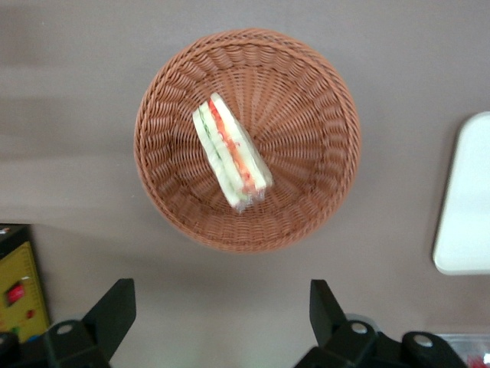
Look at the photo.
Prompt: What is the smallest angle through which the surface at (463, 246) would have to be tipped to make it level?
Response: about 0°

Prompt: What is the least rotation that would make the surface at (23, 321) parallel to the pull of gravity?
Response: about 1°

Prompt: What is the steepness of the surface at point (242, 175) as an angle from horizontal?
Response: about 39°

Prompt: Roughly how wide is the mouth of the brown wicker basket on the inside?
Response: about 27.3 centimetres

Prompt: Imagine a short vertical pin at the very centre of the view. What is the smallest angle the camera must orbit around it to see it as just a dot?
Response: about 18°

